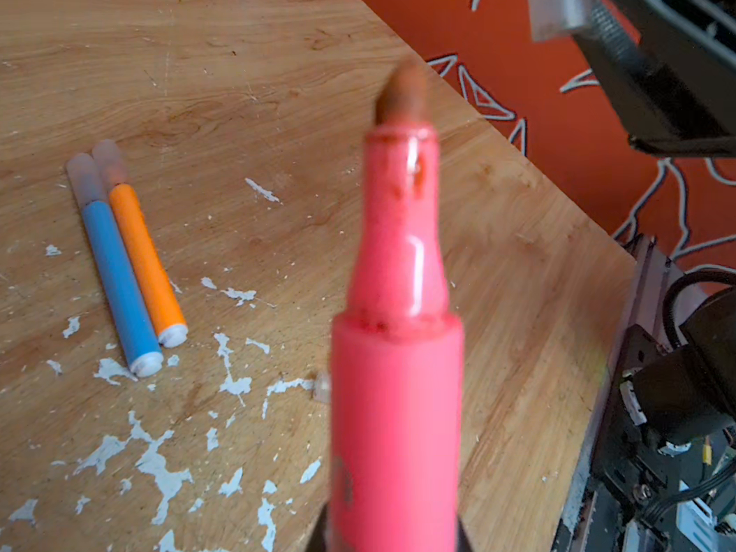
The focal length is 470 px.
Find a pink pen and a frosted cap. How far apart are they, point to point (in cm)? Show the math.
Pink pen: at (396, 360), depth ≈ 4.7 cm
Frosted cap: at (84, 177), depth ≈ 27.3 cm
Difference in the image plane ≈ 18.0 cm
Depth difference = 27.3 - 4.7 = 22.6 cm
Straight-line distance = √(difference in the image plane² + depth difference²) = √(18.0² + 22.6²) = 28.9 cm
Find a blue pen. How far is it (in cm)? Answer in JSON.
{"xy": [135, 331], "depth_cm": 23.4}
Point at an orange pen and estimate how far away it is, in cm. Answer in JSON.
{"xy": [153, 281], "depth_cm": 25.2}
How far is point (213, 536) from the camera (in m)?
0.210
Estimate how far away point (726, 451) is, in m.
0.422
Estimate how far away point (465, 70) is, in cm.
69.9
